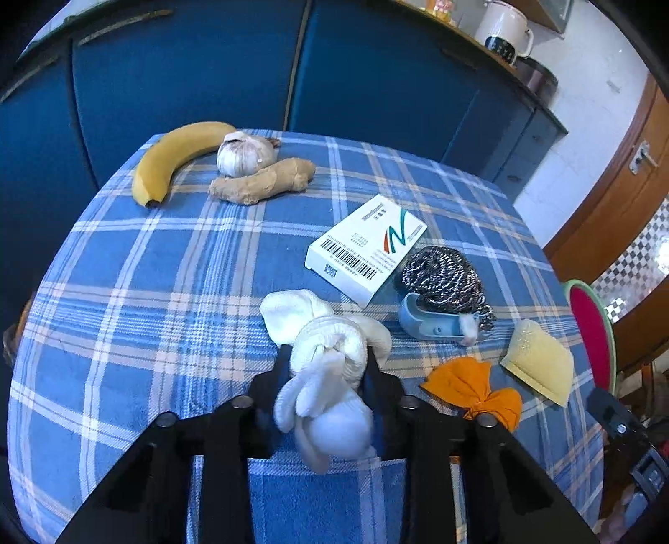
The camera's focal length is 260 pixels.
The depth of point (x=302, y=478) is 9.7 centimeters.
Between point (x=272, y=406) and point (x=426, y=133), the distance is 67.8 centimeters.
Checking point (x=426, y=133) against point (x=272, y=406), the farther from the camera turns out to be point (x=426, y=133).
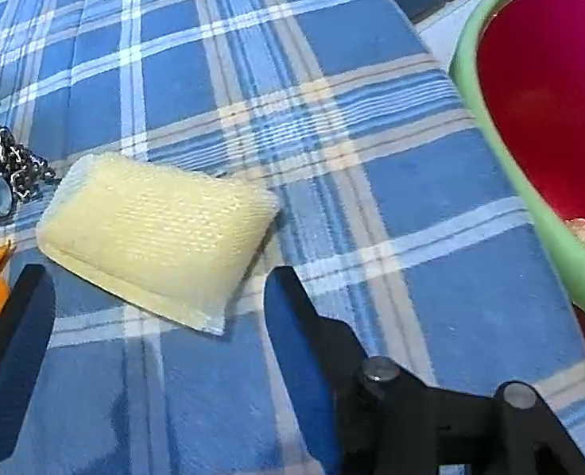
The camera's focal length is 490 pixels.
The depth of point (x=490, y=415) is 8.5 centimeters.
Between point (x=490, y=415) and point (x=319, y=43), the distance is 19.5 centimeters.
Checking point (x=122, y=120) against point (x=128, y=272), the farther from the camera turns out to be point (x=122, y=120).
